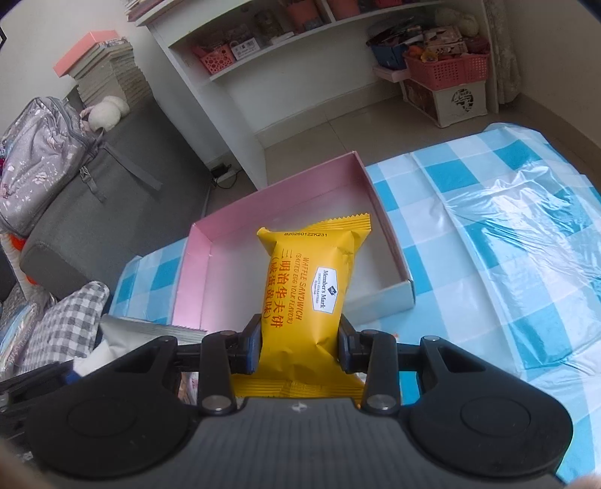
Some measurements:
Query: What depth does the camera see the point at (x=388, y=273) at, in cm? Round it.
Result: 26 cm, roughly.
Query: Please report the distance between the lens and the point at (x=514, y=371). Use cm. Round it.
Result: Estimated at 16 cm.
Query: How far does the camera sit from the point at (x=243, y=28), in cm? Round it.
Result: The point at (x=243, y=28) sits about 74 cm away.
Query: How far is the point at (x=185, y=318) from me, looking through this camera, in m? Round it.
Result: Looks like 0.31 m.
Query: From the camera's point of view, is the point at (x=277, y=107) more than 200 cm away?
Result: no
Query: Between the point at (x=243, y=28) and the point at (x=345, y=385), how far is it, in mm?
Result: Approximately 1090 mm.
